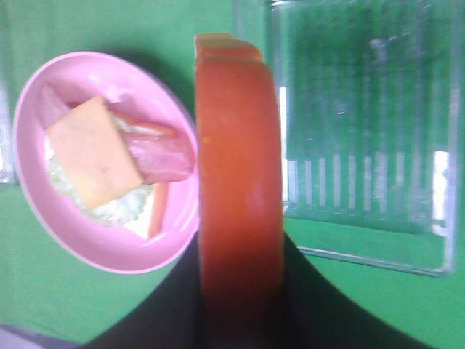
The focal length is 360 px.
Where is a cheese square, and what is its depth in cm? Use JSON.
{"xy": [92, 154], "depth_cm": 32.5}
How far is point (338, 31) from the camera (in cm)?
26.6
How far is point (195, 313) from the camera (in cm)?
7.3
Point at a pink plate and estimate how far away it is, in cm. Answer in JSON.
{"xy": [81, 75], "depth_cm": 34.1}
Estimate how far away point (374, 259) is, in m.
0.287
